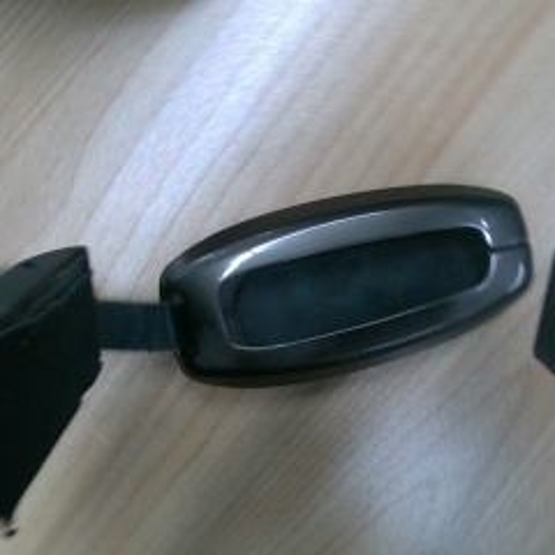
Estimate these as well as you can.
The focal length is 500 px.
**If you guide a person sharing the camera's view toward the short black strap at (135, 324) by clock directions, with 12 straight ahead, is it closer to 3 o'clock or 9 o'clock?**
9 o'clock

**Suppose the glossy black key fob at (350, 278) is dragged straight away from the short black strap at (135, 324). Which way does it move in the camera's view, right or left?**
right

